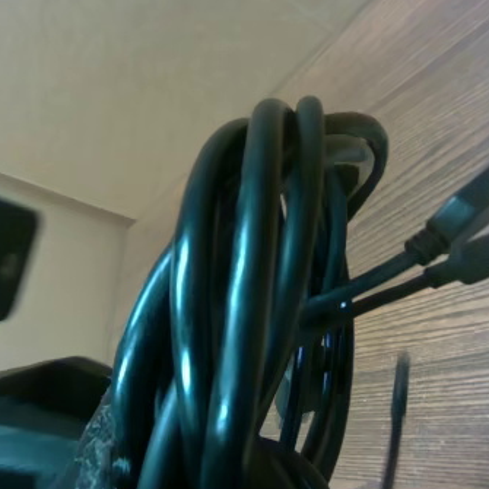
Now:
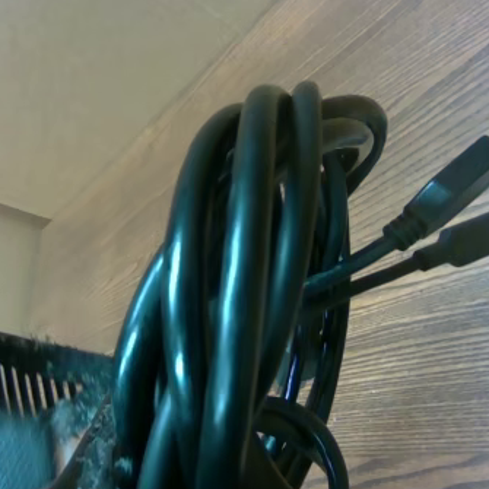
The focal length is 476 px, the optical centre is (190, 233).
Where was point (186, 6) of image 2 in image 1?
[278, 7]
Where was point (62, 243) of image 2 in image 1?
[146, 243]
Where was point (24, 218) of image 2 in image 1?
[110, 218]
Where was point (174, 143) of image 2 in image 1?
hidden
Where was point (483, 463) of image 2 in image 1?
out of view
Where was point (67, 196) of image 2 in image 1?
[153, 198]
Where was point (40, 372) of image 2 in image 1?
hidden
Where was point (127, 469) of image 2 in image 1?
on the gripper
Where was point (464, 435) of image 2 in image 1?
out of view
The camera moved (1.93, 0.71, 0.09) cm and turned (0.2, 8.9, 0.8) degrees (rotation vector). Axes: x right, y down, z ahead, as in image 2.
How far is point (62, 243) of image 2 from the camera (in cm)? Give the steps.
Same point in image 1: (146, 243)
Lens distortion: small
With the camera's turn undone = (146, 243) rotated by (-0.2, -8.9, -0.8) degrees = (70, 246)
Disparity in x = 70 − 62 = 8 px, too small to triangulate
Estimated depth ≈ 101.9 cm
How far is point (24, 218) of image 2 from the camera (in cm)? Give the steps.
Same point in image 1: (110, 218)
Lens distortion: small
With the camera's turn undone = (110, 218) rotated by (-0.2, -8.9, -0.8) degrees = (31, 221)
Disparity in x = 31 − 24 = 7 px, too small to triangulate
Estimated depth ≈ 112.7 cm
